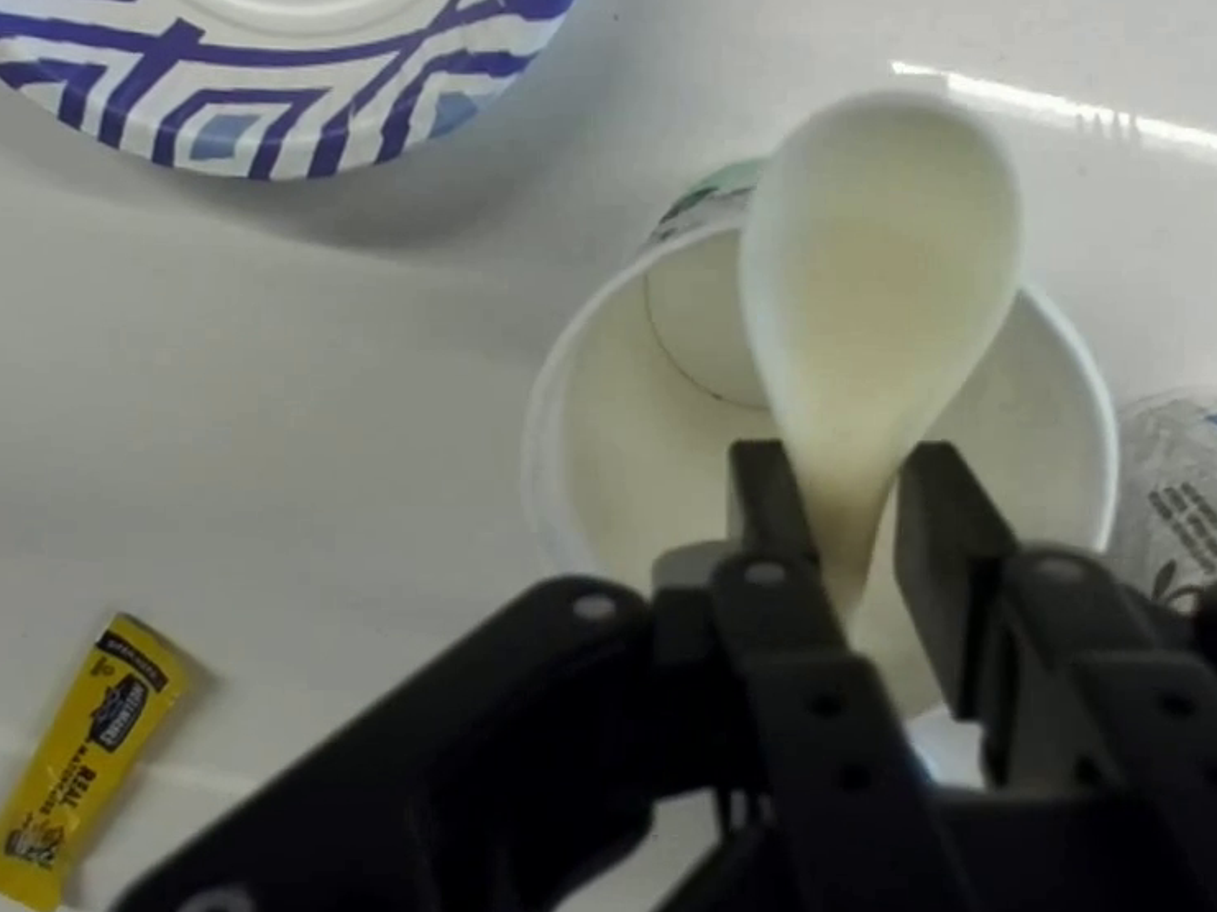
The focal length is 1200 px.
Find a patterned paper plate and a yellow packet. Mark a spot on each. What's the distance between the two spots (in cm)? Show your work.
Patterned paper plate: pixel (265, 99), depth ~ 24.7 cm
Yellow packet: pixel (81, 763), depth ~ 33.7 cm
Gap across the image ~ 18.3 cm
Depth gap = 33.7 - 24.7 = 9.0 cm
Total distance = sqrt(gap across the image**2 + depth gap**2) = sqrt(18.3**2 + 9.0**2) = 20.4 cm
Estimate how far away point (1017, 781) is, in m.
0.124
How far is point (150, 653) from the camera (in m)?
0.326
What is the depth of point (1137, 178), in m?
0.270
